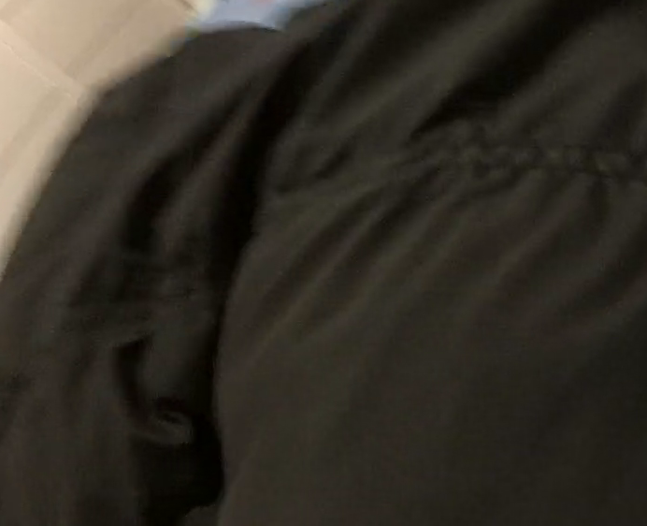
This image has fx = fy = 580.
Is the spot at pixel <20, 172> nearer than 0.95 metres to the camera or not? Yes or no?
no
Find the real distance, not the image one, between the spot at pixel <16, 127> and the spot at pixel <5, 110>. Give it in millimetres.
Straight line: 62 millimetres.
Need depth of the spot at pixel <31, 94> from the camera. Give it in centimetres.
The camera is 143.9 centimetres from the spot at pixel <31, 94>.
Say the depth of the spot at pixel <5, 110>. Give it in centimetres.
Somewhere near 136.4 centimetres.
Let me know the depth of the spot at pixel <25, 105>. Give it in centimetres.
Roughly 141.6 centimetres from the viewpoint.
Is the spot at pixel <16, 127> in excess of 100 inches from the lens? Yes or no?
no
